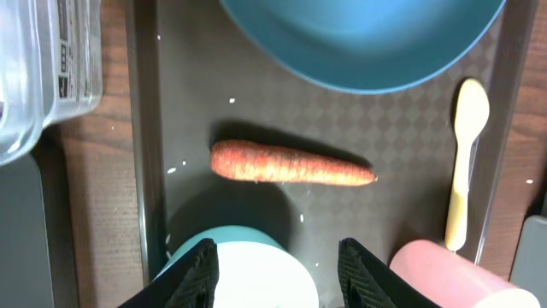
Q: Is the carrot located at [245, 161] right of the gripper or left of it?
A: left
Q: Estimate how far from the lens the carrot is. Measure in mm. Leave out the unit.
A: 182
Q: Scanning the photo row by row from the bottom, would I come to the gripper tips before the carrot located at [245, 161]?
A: yes
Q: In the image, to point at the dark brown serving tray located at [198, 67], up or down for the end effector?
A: up
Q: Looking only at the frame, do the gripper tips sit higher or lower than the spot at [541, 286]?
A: higher
